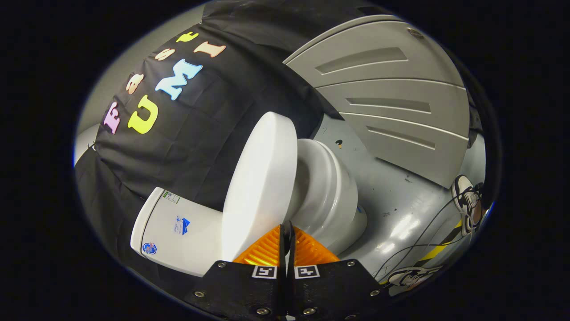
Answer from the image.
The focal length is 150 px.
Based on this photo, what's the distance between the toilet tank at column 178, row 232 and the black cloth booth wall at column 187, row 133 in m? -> 0.787 metres
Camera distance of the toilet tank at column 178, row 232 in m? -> 0.277 metres
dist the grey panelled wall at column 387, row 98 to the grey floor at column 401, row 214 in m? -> 0.404 metres
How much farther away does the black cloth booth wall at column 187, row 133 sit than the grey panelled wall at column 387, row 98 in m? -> 0.618 metres
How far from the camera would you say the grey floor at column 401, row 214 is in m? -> 0.345 metres
